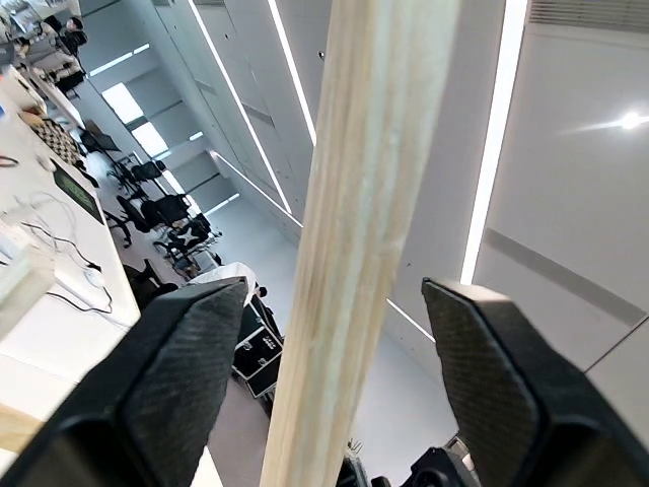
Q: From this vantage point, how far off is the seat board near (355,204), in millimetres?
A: 72 mm
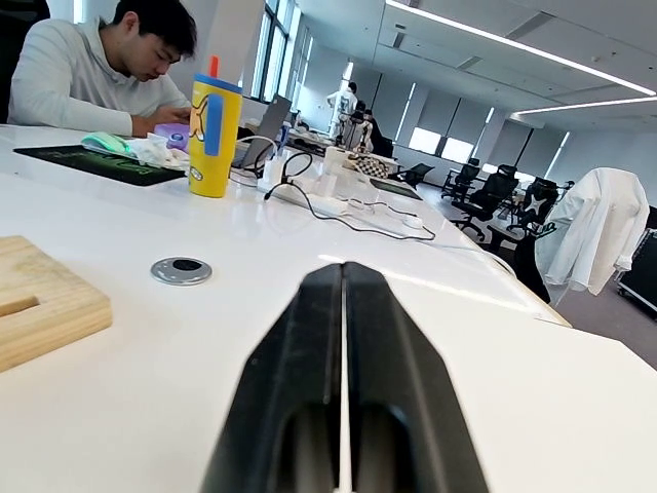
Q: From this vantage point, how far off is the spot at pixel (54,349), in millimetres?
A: 208 mm
